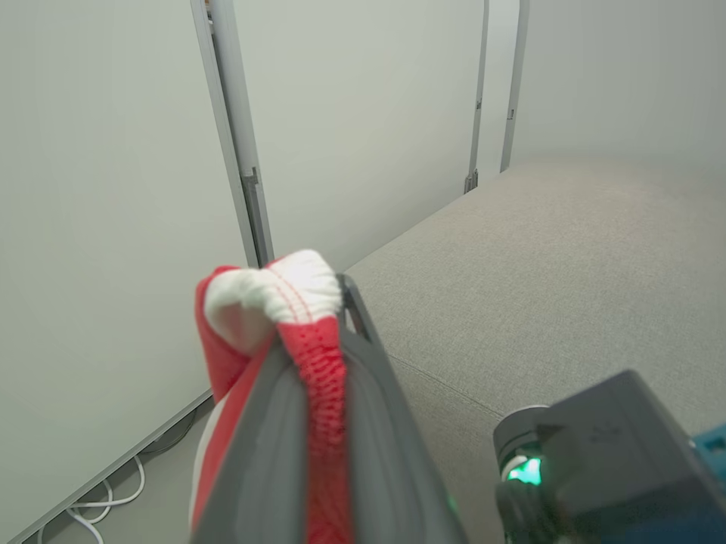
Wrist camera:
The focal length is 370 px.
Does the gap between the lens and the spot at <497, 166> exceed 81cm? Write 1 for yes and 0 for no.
1
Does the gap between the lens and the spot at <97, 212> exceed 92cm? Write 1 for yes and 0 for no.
0
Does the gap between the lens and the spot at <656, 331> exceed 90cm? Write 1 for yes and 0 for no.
0
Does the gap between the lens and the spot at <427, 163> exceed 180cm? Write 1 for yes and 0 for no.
0
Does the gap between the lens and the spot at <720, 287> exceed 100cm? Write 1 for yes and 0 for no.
0
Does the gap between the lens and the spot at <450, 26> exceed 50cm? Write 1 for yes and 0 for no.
1
